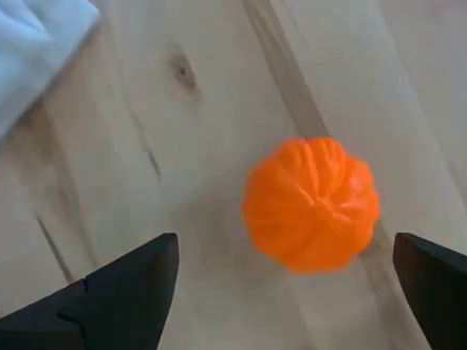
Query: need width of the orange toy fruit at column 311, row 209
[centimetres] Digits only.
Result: 4.9
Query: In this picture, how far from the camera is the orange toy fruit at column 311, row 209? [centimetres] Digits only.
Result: 11.6
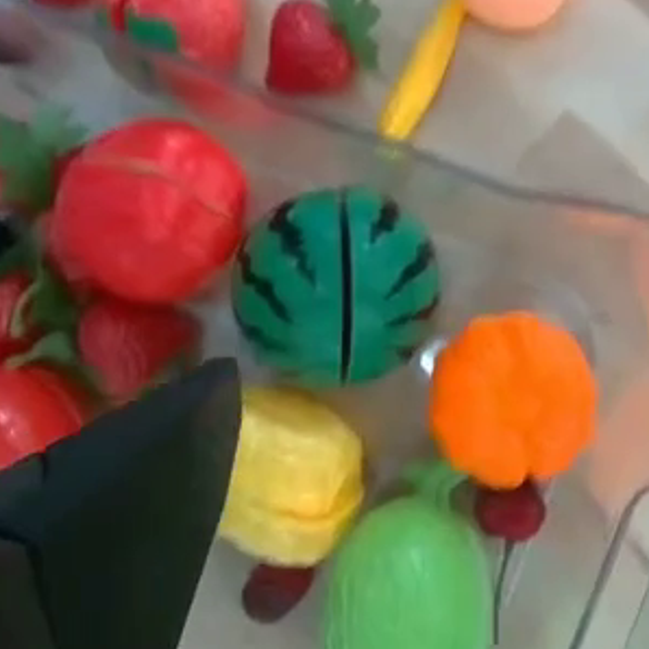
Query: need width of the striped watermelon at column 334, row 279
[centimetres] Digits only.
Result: 5.8
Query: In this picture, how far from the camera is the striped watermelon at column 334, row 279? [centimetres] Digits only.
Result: 19.0
